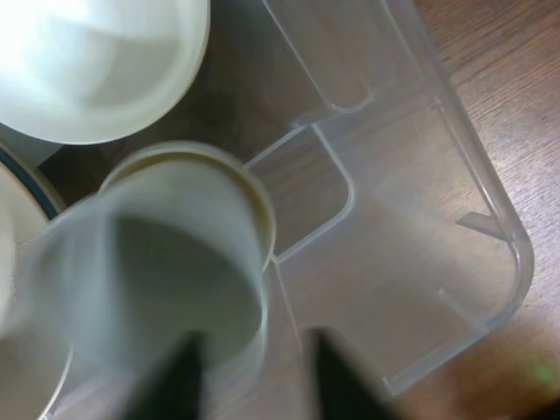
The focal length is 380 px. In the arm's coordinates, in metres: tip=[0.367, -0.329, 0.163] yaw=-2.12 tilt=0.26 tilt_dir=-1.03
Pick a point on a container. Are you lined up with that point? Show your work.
Container: pixel (320, 95)
Where the gripper would land: (230, 206)
Gap right in the picture ≈ 0.059 m
Gap up in the picture ≈ 0.072 m
Picture right, in the arm's axes = (cos(yaw), sin(yaw)) = (cos(-2.12), sin(-2.12)) = (-0.522, -0.853)
Picture up, in the arm's axes = (-sin(yaw), cos(yaw)) = (0.853, -0.522)
Move = gap right × picture right + gap up × picture up = 0.059 × (-0.522, -0.853) + 0.072 × (0.853, -0.522) = (0.031, -0.088) m
Goal = tip + move = (0.367, -0.329) + (0.031, -0.088) = (0.398, -0.417) m
Distance to move = √(0.031² + (-0.088)²) = 0.093 m
Lined up (within 0.02 m)? 0.093 ≥ 0.02, so no
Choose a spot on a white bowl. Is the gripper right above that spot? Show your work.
White bowl: pixel (74, 68)
Where the gripper would land: (230, 206)
Gap right in the picture ≈ -0.083 m
Gap up in the picture ≈ 0.083 m
Picture right, in the arm's axes = (cos(yaw), sin(yaw)) = (cos(-2.12), sin(-2.12)) = (-0.522, -0.853)
Picture up, in the arm's axes = (-sin(yaw), cos(yaw)) = (0.853, -0.522)
Move = gap right × picture right + gap up × picture up = -0.083 × (-0.522, -0.853) + 0.083 × (0.853, -0.522) = (0.114, 0.027) m
Goal = tip + move = (0.367, -0.329) + (0.114, 0.027) = (0.481, -0.302) m
Distance to move = √(0.114² + 0.027²) = 0.117 m
Lined up (within 0.02 m)? 0.117 ≥ 0.02, so no
